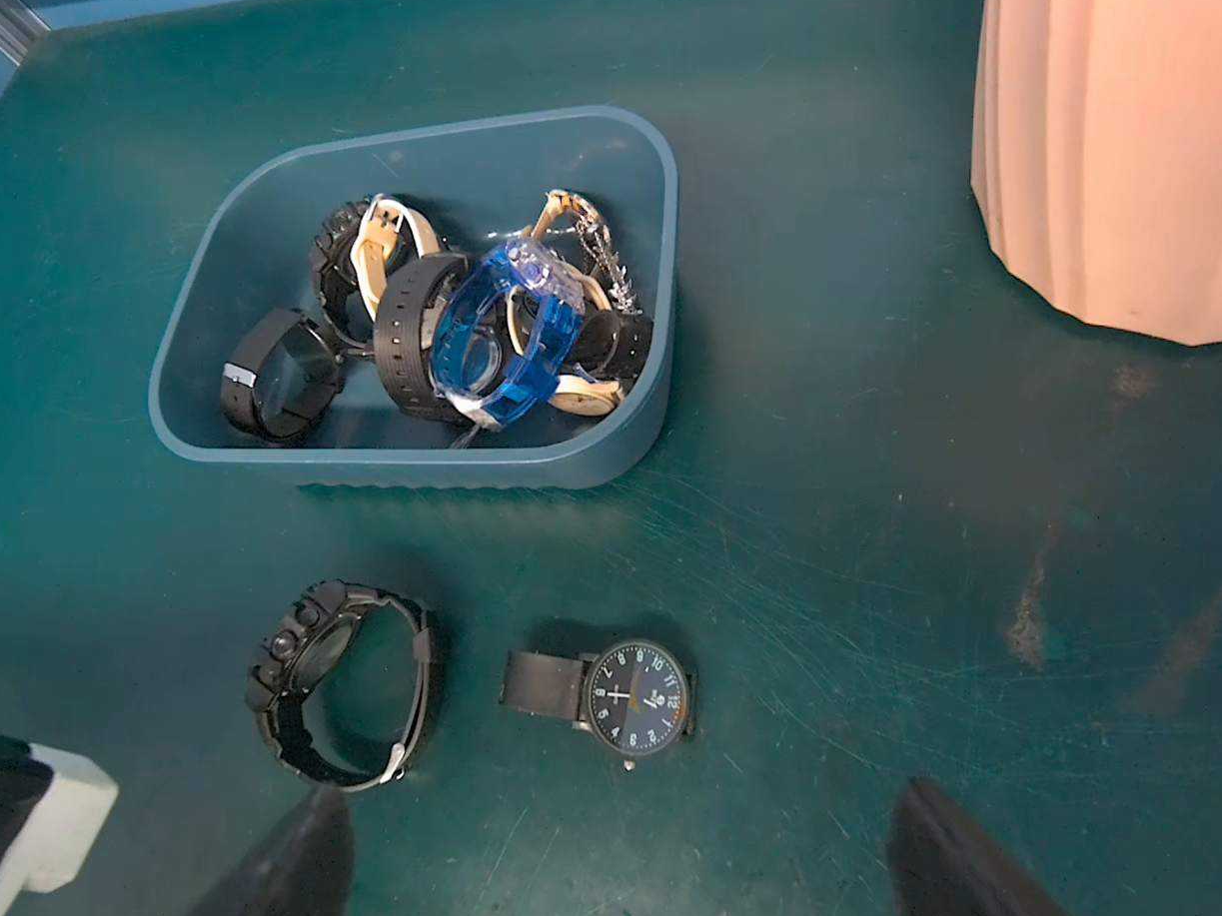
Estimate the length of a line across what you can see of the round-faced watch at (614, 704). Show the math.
Real size ~ 6.3 cm
Opposite edges: (531, 714), (695, 696)
Apparent size = sqrt((695 - 531)**2 + (714 - 696)**2) = 165 px
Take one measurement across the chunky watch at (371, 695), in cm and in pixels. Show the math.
Real size ~ 7.2 cm
Opposite edges: (263, 646), (431, 723)
Apparent size = sqrt((431 - 263)**2 + (723 - 646)**2) = 185 px
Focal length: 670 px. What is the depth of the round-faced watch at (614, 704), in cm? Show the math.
Depth = focal length * real size / apparent size = 670 * 6.3 / 165 = 25.6 cm
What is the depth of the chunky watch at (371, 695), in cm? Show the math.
Depth = focal length * real size / apparent size = 670 * 7.2 / 185 = 26.1 cm
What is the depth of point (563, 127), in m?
0.311
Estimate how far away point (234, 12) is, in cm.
55.5
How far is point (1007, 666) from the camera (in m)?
0.244
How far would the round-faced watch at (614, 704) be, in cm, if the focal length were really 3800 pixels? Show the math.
Depth = focal length * real size / apparent size = 3800 * 6.3 / 165 = 145.1 cm
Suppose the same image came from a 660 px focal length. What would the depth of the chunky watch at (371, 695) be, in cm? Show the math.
Depth = focal length * real size / apparent size = 660 * 7.2 / 185 = 25.7 cm
